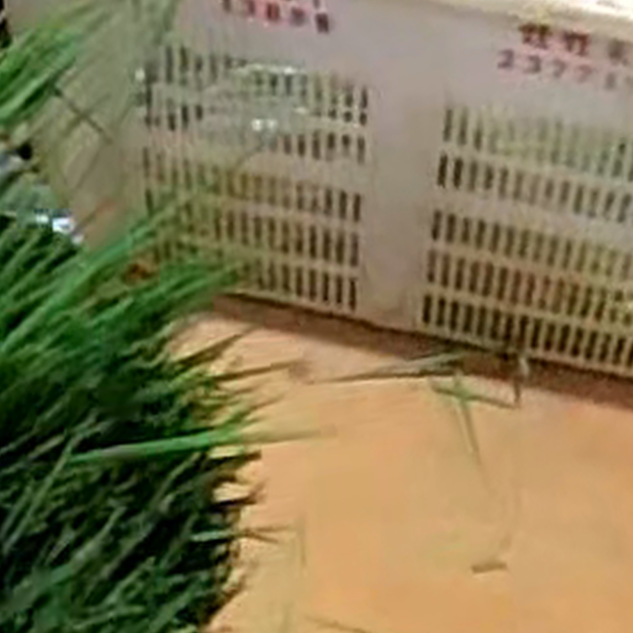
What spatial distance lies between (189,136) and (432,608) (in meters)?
0.377

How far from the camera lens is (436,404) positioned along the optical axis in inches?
42.75

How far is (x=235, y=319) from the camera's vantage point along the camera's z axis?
3.664 ft

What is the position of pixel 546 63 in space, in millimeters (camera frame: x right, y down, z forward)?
(148, -163, 883)

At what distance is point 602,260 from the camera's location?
98.8 cm

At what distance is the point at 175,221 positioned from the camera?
1073mm

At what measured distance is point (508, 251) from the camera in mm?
1008

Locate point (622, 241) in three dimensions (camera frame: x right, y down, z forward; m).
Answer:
(0.216, -0.052, 0.970)

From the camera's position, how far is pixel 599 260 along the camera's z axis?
99.0 cm

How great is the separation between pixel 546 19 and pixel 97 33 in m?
0.316

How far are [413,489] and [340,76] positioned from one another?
0.303 meters

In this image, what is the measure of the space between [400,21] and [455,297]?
0.793ft

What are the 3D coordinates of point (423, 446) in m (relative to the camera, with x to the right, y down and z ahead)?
(0.081, 0.097, 1.058)

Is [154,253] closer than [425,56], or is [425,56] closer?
[425,56]

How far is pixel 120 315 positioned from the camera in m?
1.126

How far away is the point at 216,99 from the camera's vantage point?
39.43 inches

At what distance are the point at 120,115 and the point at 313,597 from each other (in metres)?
0.369

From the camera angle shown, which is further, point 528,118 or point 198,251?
point 198,251

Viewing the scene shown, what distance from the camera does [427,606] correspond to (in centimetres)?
94.4

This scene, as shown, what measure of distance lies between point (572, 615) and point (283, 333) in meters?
0.315

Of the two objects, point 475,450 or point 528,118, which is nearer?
point 528,118
